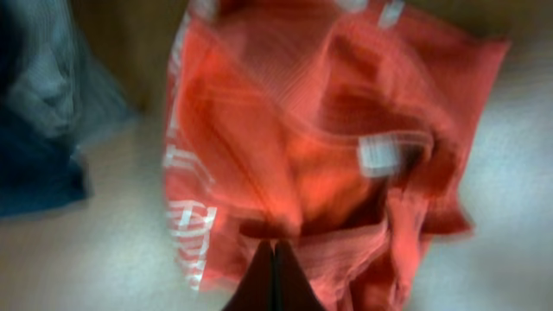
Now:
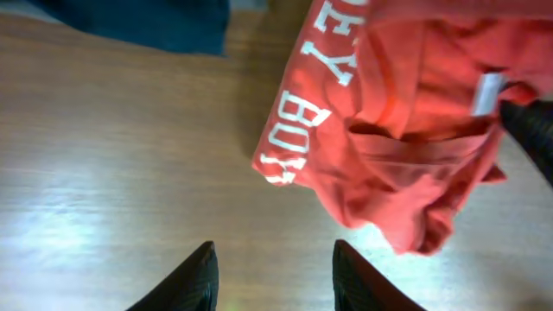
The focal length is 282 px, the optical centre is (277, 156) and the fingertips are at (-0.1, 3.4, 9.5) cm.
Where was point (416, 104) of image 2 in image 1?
[302, 186]
